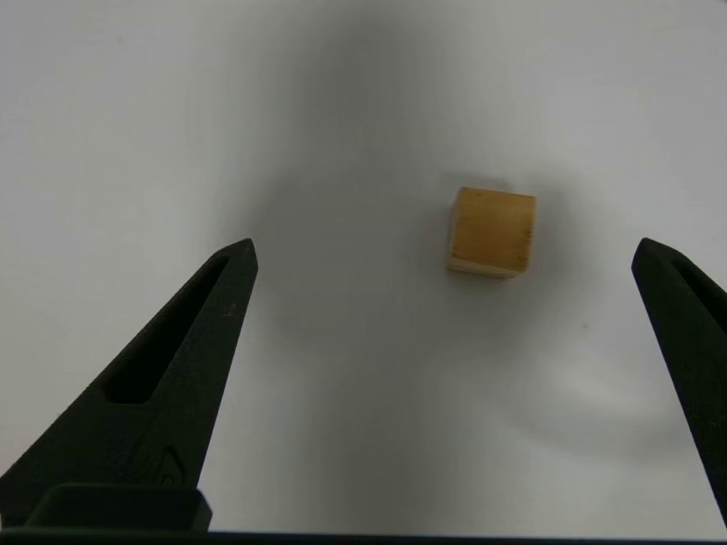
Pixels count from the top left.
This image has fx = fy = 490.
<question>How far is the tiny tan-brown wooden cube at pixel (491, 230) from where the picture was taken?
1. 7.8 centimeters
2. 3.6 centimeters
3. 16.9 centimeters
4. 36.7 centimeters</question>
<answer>3.</answer>
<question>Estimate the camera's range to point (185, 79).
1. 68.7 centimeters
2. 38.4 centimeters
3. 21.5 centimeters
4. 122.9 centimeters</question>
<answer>3.</answer>
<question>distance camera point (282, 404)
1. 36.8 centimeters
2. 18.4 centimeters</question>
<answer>2.</answer>
